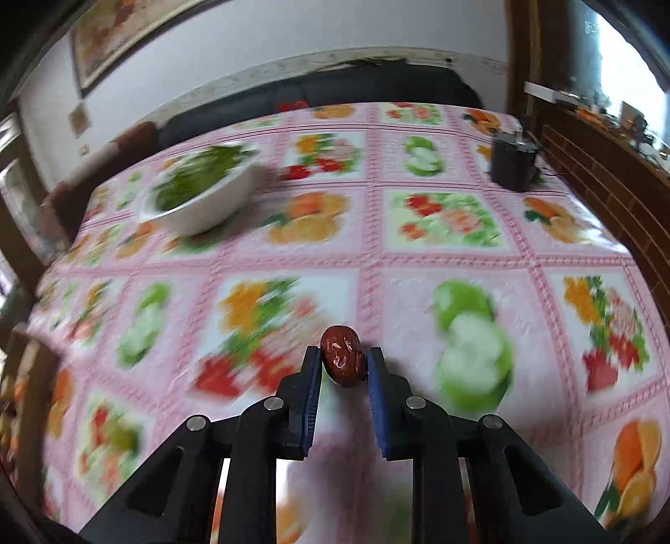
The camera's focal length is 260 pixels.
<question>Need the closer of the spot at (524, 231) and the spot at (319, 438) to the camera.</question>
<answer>The spot at (319, 438)</answer>
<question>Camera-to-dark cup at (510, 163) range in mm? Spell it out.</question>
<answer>Two hundred six millimetres</answer>
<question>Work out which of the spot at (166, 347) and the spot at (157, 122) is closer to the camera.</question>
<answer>The spot at (166, 347)</answer>
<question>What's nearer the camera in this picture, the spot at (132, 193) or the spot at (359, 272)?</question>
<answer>The spot at (359, 272)</answer>
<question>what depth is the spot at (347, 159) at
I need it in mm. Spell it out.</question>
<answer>Two hundred eighty-one millimetres</answer>
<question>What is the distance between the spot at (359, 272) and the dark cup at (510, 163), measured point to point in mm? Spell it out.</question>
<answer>Two hundred eight millimetres</answer>
